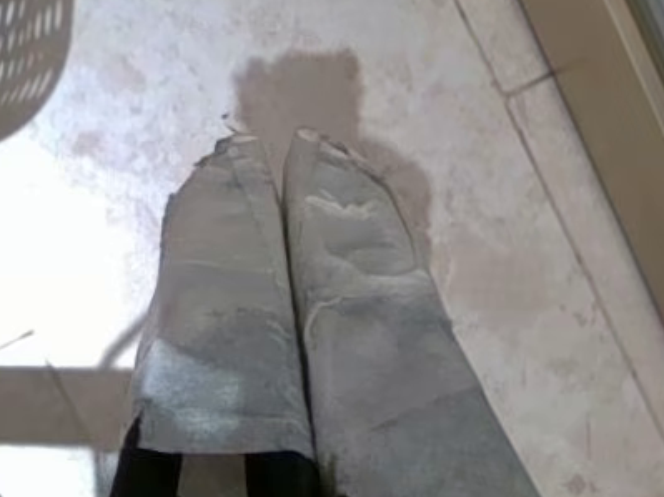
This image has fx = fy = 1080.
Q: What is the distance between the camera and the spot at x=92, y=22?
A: about 66.2 cm
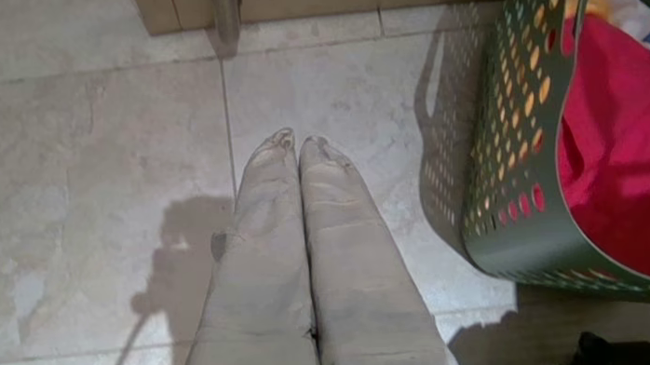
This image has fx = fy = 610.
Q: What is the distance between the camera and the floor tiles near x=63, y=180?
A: about 69.6 cm
